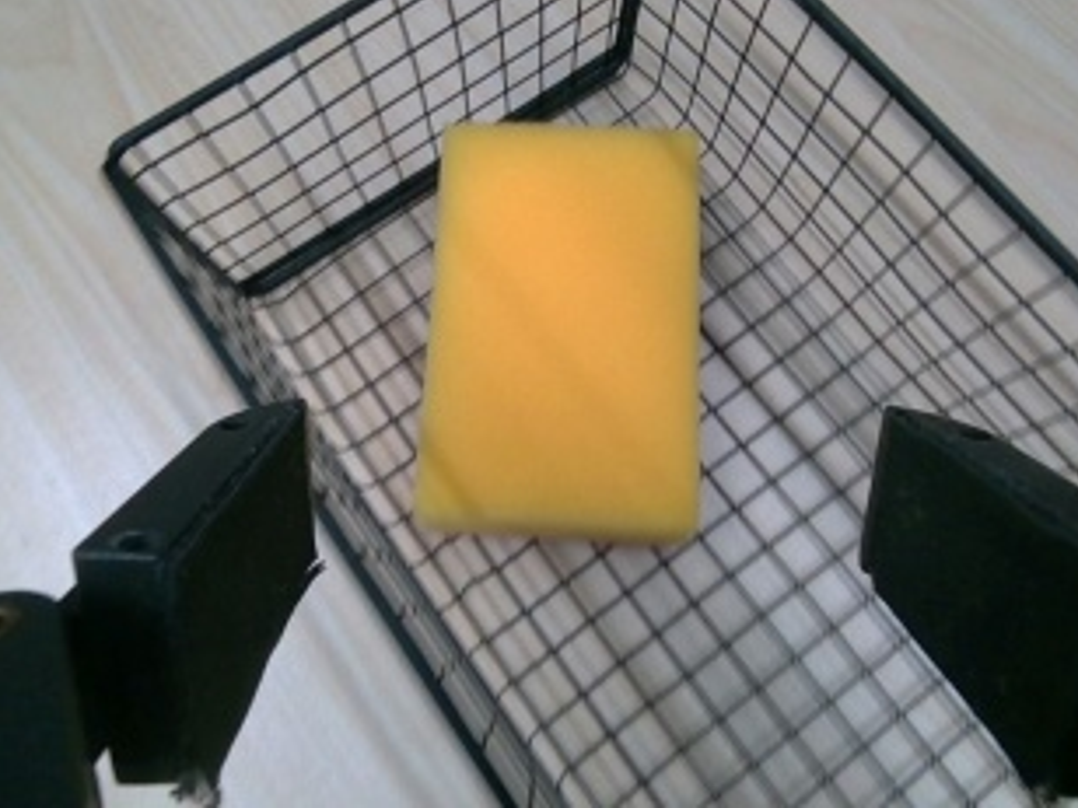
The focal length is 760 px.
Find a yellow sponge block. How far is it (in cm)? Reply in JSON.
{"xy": [558, 452], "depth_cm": 18.2}
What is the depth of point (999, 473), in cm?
7.5
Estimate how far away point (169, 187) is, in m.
0.24
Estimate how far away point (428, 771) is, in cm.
19.6
